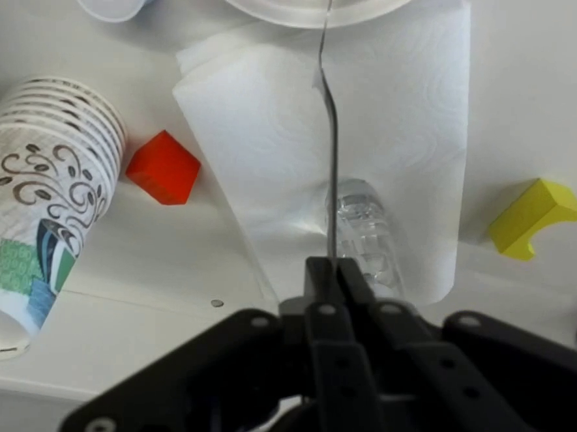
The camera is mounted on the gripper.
**Question:** Scanning the picture left to right like English text, which would you reach first, the red block @ <164, 169> or the yellow block @ <535, 217>?
**Answer:** the red block

**Question:** If the image were mirrored left-to-right, which side would the yellow block @ <535, 217> be on relative to the red block @ <164, 169>, right or left?
**Answer:** left

